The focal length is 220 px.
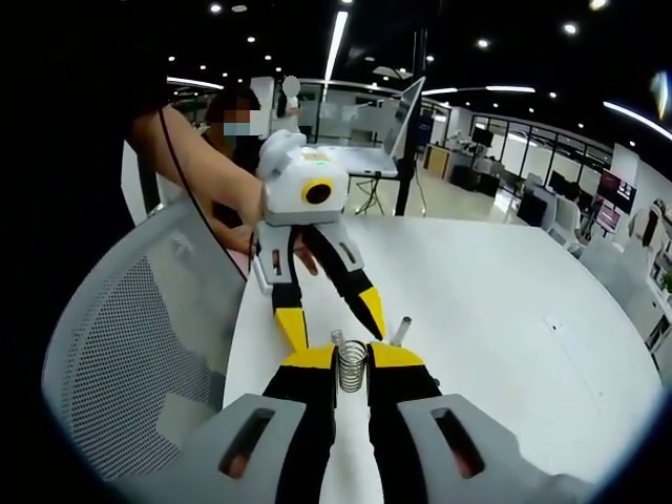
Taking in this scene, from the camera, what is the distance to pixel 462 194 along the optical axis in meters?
4.08

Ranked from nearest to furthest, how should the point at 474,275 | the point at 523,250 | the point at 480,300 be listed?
1. the point at 480,300
2. the point at 474,275
3. the point at 523,250

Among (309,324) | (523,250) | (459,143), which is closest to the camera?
(309,324)

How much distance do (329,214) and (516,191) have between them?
5.85 meters

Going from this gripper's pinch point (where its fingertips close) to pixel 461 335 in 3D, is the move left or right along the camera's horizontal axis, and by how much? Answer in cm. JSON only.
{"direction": "right", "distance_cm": 18.0}

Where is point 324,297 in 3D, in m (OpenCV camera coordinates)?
(-0.032, 0.080, 0.351)

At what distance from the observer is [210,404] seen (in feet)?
0.59

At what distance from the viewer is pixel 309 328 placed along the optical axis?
0.970ft

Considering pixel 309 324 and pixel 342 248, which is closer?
pixel 342 248

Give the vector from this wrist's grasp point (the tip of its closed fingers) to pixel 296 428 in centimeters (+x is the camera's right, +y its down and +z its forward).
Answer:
(-1.7, -1.3, -8.2)

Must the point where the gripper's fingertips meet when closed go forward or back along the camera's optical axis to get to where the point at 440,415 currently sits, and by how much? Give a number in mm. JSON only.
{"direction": "back", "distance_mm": 77}

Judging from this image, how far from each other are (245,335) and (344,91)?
235.96 inches

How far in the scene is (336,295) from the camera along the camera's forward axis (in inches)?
14.05

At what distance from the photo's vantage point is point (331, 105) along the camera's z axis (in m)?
4.80

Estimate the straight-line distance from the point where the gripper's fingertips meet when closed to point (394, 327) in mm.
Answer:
204

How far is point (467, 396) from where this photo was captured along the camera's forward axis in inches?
8.09

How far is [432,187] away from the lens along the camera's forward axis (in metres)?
4.21

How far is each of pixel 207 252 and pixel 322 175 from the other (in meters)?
0.23

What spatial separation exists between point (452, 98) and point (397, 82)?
170.5 centimetres

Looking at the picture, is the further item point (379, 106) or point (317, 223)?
point (379, 106)

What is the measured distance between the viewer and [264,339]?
0.878ft

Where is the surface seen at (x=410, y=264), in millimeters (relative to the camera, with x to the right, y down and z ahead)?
(138, 35, 456)

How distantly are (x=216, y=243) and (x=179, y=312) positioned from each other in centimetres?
14.1

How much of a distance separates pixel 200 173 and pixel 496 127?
6869 mm

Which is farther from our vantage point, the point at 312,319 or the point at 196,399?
the point at 312,319

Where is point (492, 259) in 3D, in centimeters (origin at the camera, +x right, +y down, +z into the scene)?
(39.9, 3.3, 50.3)

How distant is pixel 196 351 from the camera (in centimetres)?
20.5
